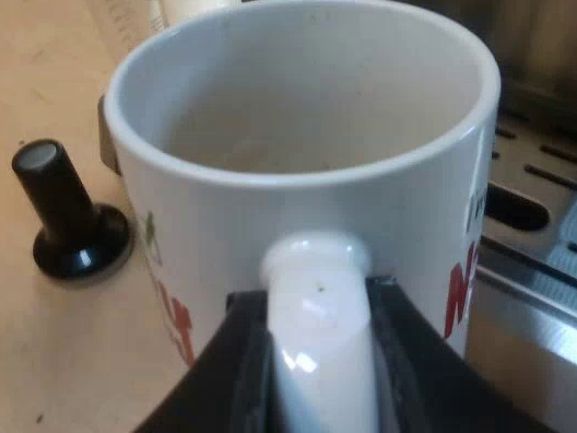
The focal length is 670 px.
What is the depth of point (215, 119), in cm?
17.4
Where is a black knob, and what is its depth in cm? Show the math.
Pixel: (82, 236)
Edges: (57, 142), (89, 274)
Apparent size = sqrt((89 - 57)^2 + (274 - 142)^2) = 136 px
Real size: about 7.1 cm
Depth = focal length * real size / apparent size = 670 * 7.1 / 136 = 35.0 cm
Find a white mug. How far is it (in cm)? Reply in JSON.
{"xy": [304, 138], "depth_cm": 19.0}
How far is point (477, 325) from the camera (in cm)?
26.6
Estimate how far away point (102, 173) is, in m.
0.415
